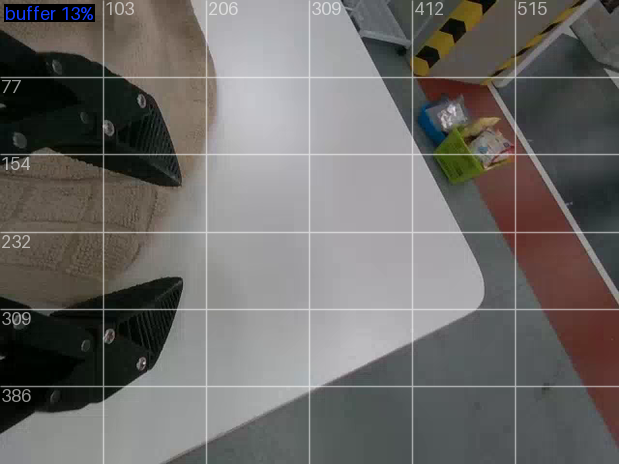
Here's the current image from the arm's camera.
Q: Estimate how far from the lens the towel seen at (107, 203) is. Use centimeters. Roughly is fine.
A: 21
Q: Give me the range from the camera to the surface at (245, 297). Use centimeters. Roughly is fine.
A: 23
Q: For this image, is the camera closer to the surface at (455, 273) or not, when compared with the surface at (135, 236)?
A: No
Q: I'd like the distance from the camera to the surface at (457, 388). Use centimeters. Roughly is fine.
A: 136
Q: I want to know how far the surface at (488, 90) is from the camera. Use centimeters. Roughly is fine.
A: 270
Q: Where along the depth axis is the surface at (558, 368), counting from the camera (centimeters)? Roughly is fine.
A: 172
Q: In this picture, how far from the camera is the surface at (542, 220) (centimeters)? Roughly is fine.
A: 227
